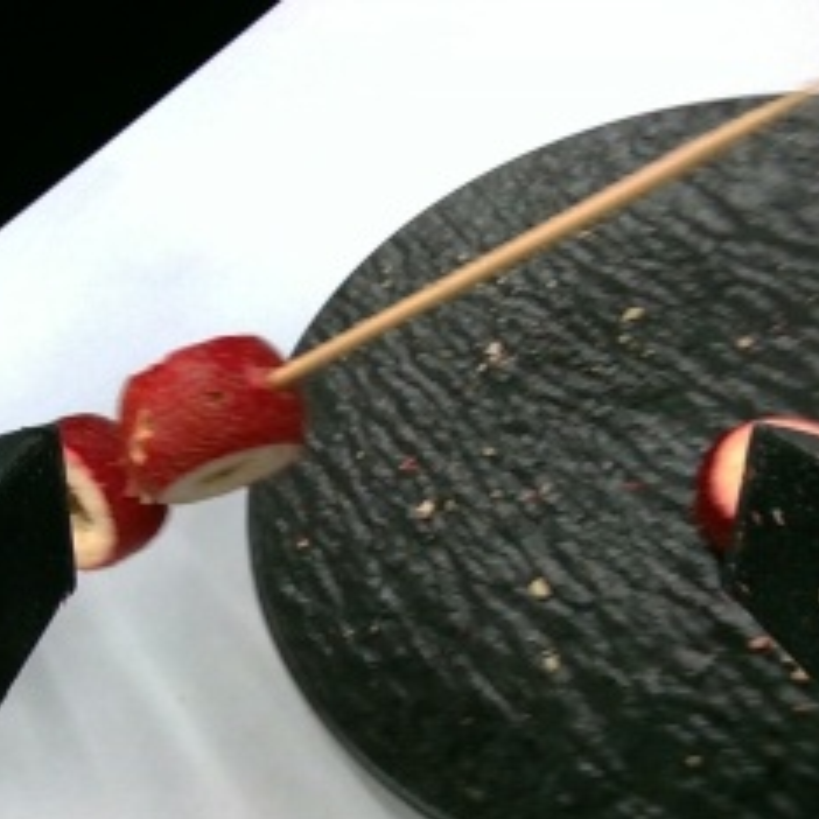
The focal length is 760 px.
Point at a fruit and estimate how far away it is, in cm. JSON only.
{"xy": [211, 425], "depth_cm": 12.7}
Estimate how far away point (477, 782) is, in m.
0.14
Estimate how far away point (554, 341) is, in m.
0.21
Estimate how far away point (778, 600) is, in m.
0.09
